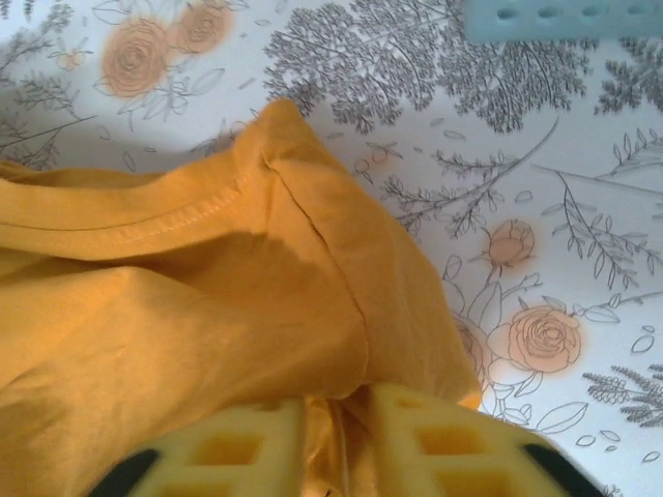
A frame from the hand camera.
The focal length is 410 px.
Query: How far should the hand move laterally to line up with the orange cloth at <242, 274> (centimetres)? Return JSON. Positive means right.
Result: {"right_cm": -3.4}
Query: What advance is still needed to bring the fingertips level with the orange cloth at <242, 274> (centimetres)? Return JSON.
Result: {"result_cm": 5.8}
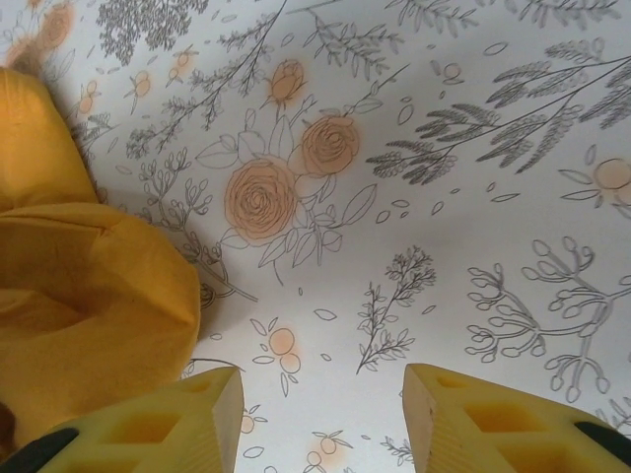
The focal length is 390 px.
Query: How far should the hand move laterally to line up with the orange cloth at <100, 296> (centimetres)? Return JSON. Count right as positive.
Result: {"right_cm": -10.3}
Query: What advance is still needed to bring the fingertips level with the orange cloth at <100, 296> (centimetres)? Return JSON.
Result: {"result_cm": 8.2}
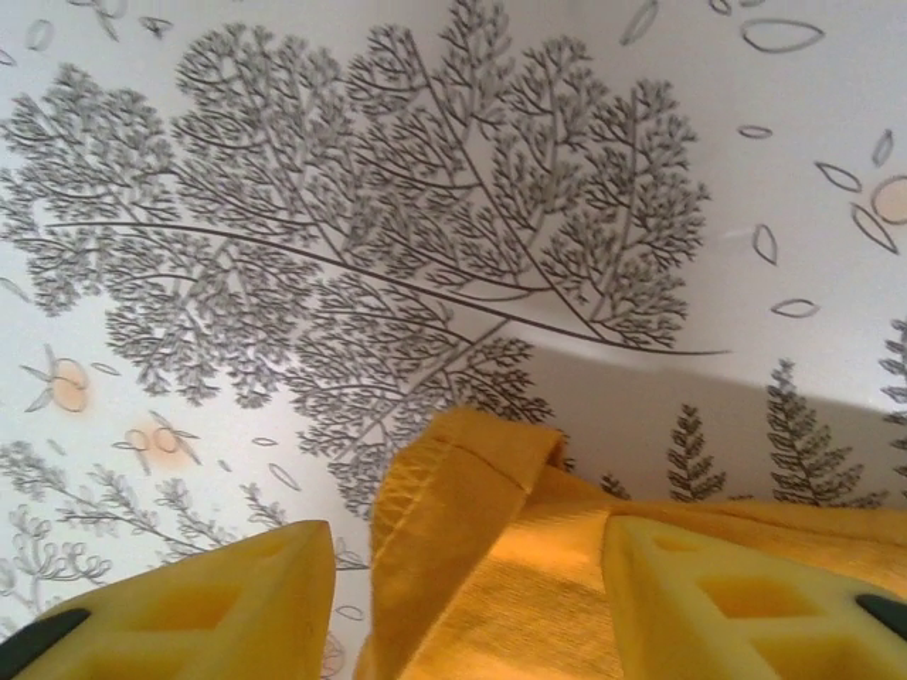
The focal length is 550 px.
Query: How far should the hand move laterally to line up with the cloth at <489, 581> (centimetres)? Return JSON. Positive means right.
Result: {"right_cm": 0.4}
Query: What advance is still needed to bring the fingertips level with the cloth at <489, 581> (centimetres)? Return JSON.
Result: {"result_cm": 0.7}
